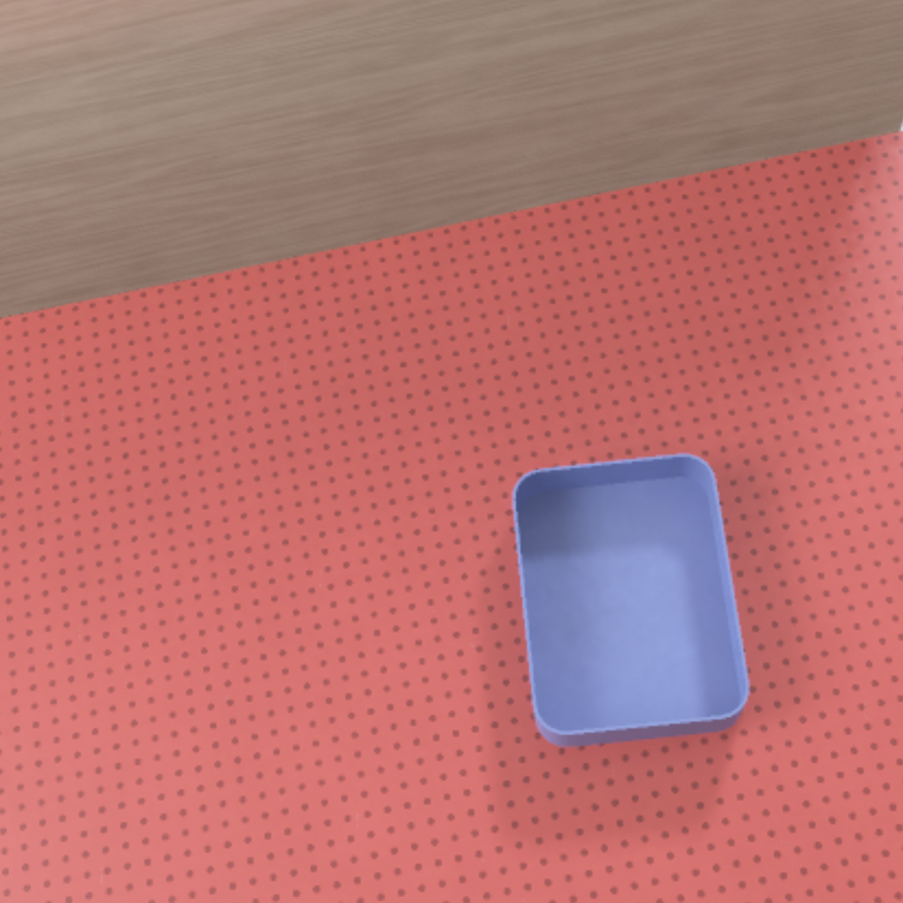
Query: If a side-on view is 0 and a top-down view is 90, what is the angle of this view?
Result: 66°
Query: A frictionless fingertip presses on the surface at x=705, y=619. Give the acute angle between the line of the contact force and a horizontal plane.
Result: 90°
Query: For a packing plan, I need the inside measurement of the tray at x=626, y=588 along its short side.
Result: 13 cm
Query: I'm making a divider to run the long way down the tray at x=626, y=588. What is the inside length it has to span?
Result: 17 cm
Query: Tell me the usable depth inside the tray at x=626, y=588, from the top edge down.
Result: 3 cm
